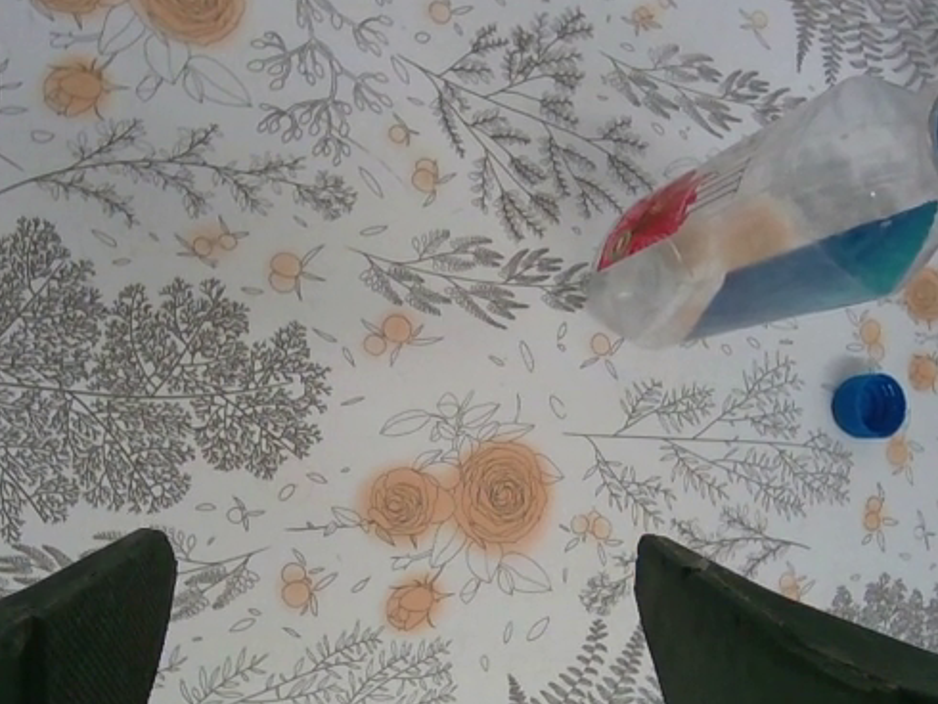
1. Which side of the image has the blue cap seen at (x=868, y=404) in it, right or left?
right
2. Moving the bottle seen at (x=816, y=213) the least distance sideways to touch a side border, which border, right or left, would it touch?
right
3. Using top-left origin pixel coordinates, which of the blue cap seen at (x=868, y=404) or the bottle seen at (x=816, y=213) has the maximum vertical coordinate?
the blue cap
